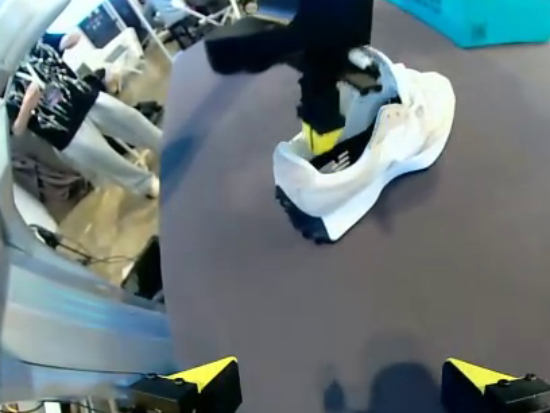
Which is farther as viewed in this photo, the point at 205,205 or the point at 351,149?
the point at 205,205

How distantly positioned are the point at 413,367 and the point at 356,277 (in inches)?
4.60

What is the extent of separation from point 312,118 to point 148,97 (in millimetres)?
3291

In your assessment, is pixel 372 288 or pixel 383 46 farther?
pixel 383 46

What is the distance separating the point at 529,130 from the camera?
11.40 inches

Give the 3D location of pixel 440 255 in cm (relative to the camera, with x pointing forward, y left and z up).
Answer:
(26.7, -17.8, -4.9)

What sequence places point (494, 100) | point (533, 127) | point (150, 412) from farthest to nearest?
1. point (494, 100)
2. point (533, 127)
3. point (150, 412)

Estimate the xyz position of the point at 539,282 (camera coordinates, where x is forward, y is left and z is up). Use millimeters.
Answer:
(201, -287, -71)

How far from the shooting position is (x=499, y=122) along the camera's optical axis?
0.32 m

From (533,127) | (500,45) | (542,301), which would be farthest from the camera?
(500,45)

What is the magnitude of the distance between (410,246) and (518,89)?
37.3 cm

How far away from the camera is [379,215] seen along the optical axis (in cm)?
31.8

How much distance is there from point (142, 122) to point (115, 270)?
3.100 feet

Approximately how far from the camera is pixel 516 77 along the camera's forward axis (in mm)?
343

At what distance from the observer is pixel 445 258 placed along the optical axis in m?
0.26

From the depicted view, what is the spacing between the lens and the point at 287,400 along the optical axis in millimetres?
257

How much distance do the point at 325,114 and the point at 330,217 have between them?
4.69 inches

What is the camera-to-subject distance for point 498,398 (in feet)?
0.15

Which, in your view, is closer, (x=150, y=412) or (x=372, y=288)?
(x=150, y=412)

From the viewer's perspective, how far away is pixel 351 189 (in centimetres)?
28.3

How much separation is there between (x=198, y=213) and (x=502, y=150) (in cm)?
45.4

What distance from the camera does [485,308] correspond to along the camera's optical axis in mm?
219

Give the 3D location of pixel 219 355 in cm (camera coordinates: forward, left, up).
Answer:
(31.4, 7.8, -17.8)
